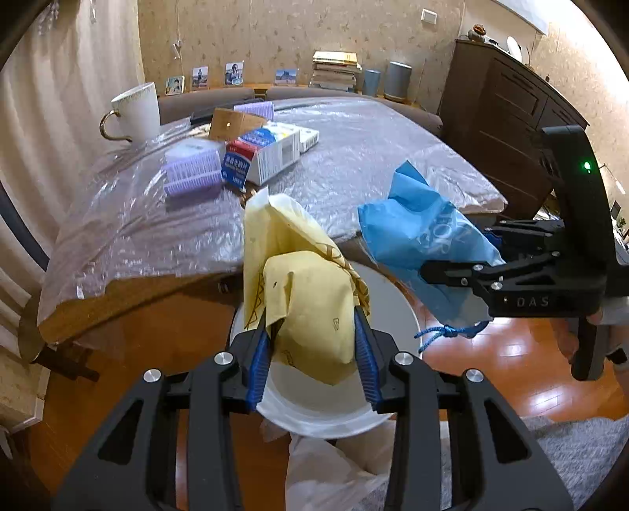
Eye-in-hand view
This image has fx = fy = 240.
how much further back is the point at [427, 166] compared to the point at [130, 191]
About 0.061 m further away.
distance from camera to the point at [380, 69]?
Looks like 1.039 m.
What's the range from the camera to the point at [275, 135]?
0.251 m from the camera.
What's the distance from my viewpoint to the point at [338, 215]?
Looks like 0.238 m.
